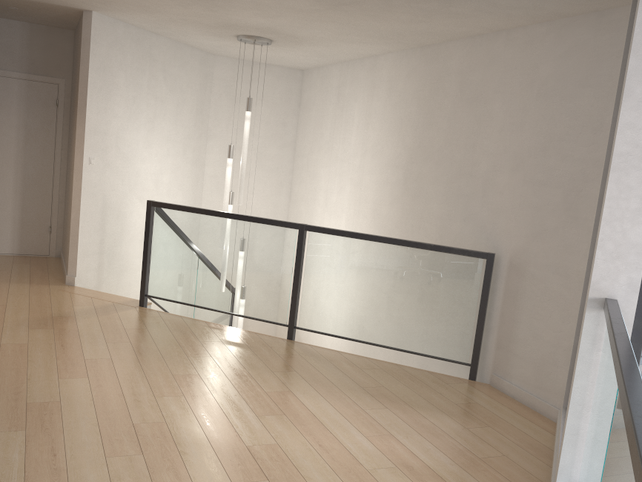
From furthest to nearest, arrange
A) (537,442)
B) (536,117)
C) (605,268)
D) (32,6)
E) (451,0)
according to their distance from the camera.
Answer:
(32,6) > (536,117) > (451,0) > (537,442) > (605,268)

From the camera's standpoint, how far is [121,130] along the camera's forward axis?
6.99 m

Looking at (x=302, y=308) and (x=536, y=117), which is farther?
(x=302, y=308)

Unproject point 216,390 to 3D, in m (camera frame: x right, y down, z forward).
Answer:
(-0.68, 0.97, 4.27)

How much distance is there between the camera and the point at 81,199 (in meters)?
6.58

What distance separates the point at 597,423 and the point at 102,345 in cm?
361

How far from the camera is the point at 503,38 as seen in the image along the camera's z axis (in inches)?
201

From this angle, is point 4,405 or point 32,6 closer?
point 4,405

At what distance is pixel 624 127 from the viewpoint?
2.83m

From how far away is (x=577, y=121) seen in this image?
14.3 feet

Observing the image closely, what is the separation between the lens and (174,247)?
601cm

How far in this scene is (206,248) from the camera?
5.88m

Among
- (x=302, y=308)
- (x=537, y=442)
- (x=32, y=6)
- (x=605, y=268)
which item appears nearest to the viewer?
(x=605, y=268)

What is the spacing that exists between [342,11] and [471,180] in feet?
5.53

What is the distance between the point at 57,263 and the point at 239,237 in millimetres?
3073

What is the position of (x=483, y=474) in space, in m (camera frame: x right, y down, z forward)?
(0.87, 1.25, 3.49)

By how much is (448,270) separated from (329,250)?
3.26ft

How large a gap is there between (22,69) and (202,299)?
382cm

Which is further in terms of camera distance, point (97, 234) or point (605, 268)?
point (97, 234)

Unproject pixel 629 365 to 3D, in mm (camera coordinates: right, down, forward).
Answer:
(857, 345, 1815)

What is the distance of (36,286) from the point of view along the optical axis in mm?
6490

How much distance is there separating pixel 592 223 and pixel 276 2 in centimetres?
284

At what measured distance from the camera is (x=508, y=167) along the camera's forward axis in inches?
196
